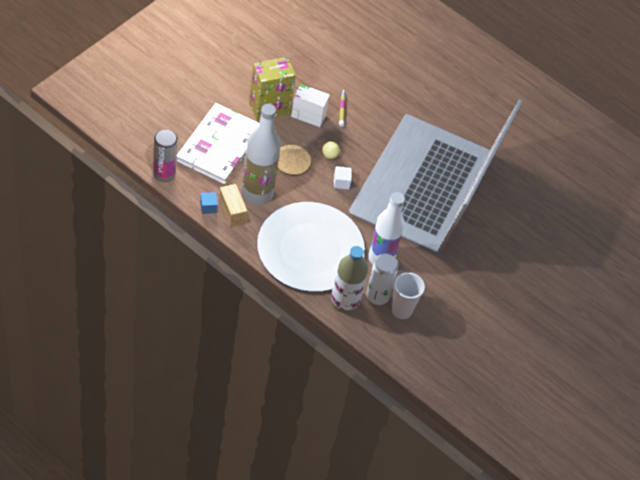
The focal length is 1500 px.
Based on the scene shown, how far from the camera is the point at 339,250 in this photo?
3.410 meters

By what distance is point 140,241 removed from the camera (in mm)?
2846

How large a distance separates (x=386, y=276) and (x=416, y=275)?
0.243 feet

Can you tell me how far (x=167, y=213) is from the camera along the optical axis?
4460 millimetres

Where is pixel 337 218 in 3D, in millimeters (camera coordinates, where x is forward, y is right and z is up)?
(3450, 40, 49)

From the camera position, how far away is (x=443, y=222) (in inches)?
136.95

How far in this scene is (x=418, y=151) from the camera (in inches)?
141.35

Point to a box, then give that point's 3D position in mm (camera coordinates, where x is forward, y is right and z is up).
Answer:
(272,86), at (3514, -111, 360)

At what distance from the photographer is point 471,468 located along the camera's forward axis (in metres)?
2.534

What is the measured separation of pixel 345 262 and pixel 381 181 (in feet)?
1.260

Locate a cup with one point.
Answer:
[406,294]

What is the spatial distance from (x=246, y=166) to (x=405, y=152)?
1.403ft

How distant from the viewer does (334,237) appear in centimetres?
342.9

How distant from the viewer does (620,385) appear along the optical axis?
3295 mm

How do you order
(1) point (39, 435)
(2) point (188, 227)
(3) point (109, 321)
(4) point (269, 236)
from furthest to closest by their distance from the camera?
(2) point (188, 227) → (1) point (39, 435) → (4) point (269, 236) → (3) point (109, 321)

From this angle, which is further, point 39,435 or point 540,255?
point 39,435

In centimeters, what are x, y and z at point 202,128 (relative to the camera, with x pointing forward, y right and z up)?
(354.5, -27.8, 26.3)

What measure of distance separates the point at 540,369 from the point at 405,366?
301 millimetres

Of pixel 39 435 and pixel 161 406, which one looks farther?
pixel 39 435
